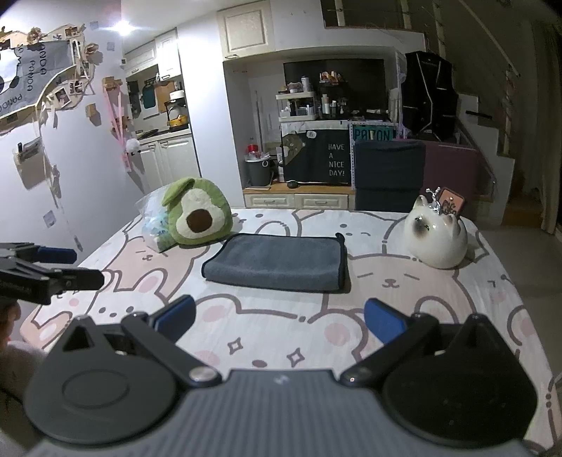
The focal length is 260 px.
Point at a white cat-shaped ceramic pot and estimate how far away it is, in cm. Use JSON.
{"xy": [436, 238], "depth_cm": 47.5}
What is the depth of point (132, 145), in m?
1.13
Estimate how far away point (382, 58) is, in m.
1.84
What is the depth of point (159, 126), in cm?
272.3
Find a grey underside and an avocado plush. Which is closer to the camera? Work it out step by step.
Grey underside: at (299, 264), depth: about 55.9 cm
Avocado plush: at (200, 216), depth: about 66.3 cm
Compare the depths: 55.9 < 66.3
Closer: grey underside
